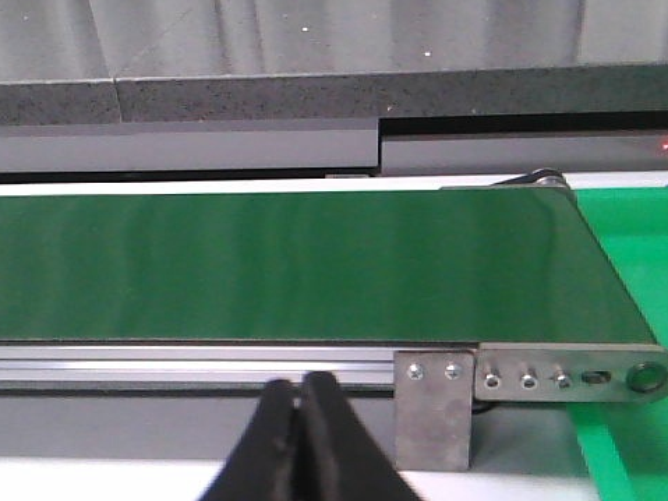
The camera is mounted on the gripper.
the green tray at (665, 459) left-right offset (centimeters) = right: 16.4
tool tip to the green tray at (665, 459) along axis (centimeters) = 16.3
